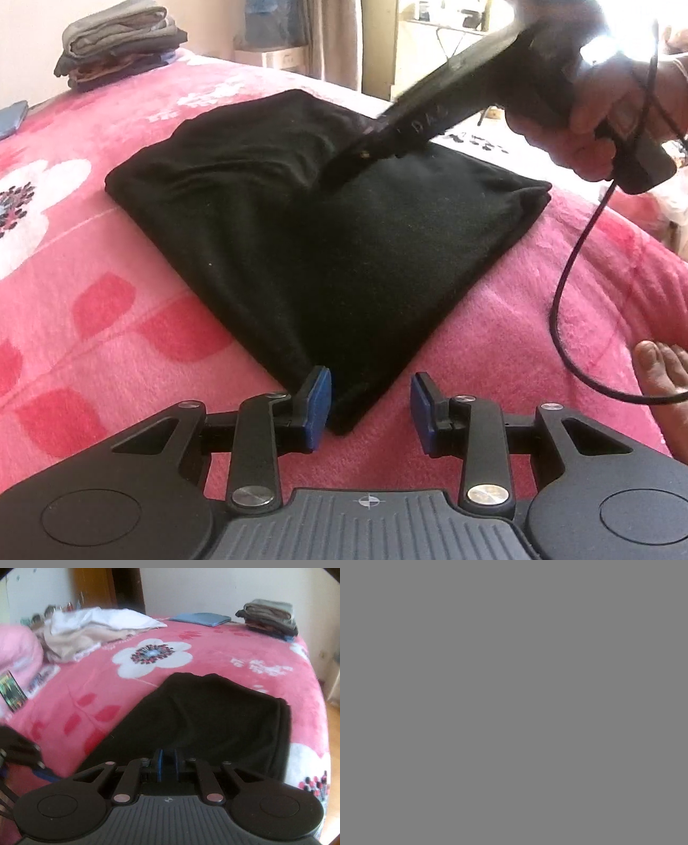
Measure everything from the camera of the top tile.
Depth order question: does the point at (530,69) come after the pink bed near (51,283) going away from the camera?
no
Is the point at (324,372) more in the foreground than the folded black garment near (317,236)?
yes
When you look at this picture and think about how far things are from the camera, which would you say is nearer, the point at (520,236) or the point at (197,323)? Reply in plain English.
Measured from the camera, the closer of the point at (520,236) and the point at (197,323) is the point at (197,323).
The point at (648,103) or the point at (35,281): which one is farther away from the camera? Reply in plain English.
Of the pair the point at (648,103) and the point at (35,281), the one farther out is the point at (35,281).
